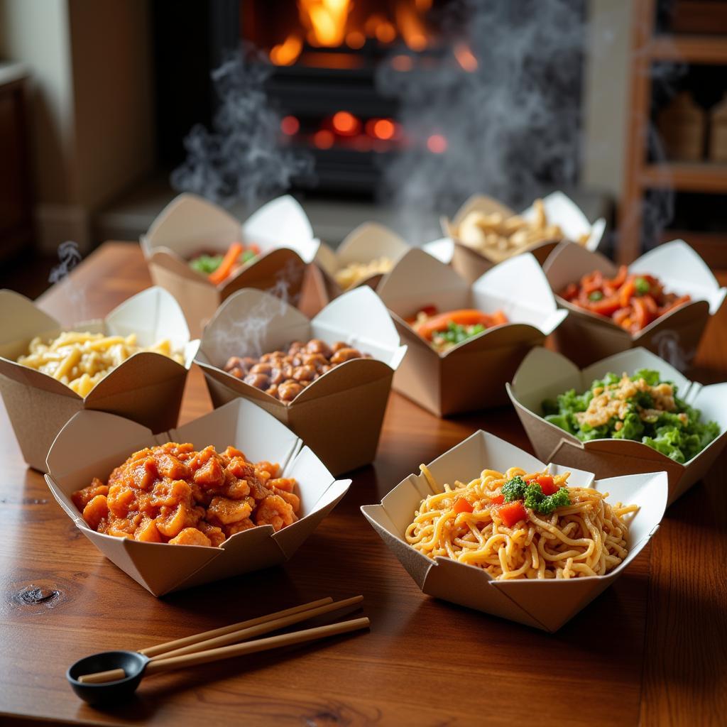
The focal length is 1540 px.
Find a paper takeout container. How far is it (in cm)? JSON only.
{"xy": [218, 429], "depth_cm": 106.1}
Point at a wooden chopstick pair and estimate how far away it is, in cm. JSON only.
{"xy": [235, 635], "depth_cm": 89.3}
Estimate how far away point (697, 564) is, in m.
0.99
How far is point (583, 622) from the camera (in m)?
0.93
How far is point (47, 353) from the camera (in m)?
1.13
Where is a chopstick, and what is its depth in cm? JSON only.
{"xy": [227, 635], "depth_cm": 89.3}
